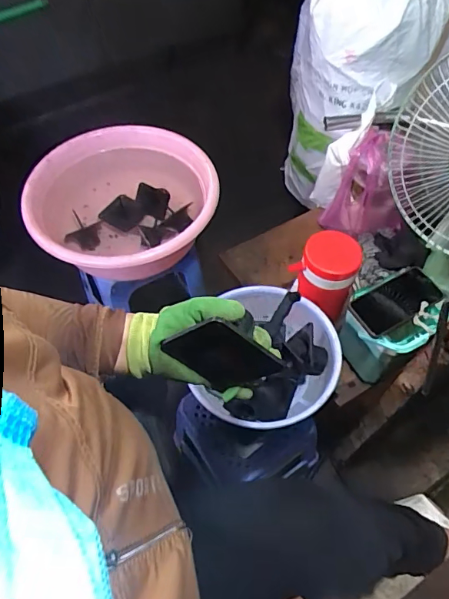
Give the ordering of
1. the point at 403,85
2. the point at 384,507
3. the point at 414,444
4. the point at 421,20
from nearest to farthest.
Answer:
the point at 384,507, the point at 421,20, the point at 403,85, the point at 414,444

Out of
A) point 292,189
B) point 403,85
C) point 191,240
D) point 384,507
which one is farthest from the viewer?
point 292,189

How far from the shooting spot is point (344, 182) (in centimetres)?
103.3

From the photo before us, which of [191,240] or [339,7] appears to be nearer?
[191,240]

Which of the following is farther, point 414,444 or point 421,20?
point 414,444

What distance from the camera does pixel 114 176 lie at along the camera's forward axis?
1.165 m

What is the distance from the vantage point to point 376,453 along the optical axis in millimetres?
1334

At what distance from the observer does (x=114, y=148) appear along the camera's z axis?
1.164 metres

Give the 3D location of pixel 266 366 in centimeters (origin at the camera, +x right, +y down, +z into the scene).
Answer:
(4.0, 6.3, 43.1)

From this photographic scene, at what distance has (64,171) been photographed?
3.805 feet

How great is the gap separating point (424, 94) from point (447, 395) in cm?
98.6

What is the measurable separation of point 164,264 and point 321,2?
2.316 ft

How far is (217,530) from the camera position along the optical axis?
69.9 cm

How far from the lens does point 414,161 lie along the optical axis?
2.462ft

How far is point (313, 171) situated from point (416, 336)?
0.843 m

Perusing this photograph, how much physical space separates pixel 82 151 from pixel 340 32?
687mm

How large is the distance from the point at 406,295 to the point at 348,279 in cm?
23.5

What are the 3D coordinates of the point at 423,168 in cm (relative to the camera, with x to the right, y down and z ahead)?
(32.9, -21.7, 75.1)

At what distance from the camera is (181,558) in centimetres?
29.7

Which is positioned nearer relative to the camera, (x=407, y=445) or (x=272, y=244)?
(x=272, y=244)

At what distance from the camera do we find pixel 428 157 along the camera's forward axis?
74.7cm

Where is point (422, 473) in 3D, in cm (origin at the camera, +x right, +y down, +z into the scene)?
(52.6, 46.3, 120.6)

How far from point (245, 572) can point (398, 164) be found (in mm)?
684
